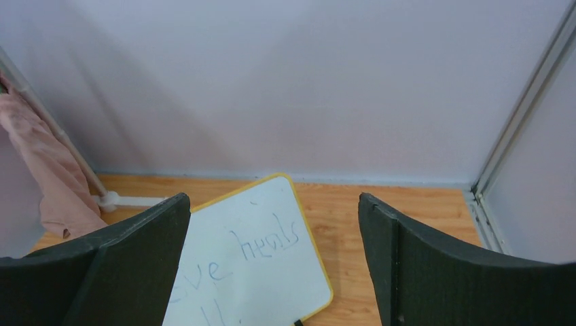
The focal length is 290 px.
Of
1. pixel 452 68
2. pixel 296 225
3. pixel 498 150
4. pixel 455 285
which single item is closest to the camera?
pixel 455 285

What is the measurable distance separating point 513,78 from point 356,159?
0.374 m

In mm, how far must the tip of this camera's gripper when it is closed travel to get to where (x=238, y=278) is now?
404

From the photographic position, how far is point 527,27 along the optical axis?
522 mm

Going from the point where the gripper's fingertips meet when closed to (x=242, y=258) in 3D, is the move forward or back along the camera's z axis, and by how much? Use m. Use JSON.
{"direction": "forward", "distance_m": 0.354}

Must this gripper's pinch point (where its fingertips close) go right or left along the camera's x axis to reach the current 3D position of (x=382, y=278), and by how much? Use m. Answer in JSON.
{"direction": "right", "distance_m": 0.043}

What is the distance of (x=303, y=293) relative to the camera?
541 millimetres

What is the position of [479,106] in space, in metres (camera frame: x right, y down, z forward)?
(0.427, -0.122, 0.637)

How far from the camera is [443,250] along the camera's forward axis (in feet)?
0.248

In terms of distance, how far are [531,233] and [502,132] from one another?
0.745ft

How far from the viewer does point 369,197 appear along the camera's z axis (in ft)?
0.443

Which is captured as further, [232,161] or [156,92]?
[232,161]

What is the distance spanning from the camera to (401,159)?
765mm

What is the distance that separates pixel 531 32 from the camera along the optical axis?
1.729 feet

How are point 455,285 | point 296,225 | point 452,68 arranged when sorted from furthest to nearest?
1. point 452,68
2. point 296,225
3. point 455,285

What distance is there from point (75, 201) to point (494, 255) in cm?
65.3

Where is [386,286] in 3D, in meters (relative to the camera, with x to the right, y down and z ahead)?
(0.037, 0.046, 0.106)

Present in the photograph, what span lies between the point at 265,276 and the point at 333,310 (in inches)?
6.68

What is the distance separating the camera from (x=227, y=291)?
49.6 cm

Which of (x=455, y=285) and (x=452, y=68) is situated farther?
(x=452, y=68)

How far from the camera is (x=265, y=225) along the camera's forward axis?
0.514 meters

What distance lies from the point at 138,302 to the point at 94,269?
29mm

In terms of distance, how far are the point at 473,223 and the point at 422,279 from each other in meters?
0.750

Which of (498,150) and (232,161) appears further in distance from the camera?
(232,161)

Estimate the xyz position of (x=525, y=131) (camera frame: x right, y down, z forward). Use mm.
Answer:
(520, -65, 625)

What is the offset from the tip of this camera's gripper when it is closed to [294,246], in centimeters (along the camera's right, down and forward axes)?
(2.3, 13.5, 38.4)

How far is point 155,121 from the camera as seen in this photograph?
0.780 m
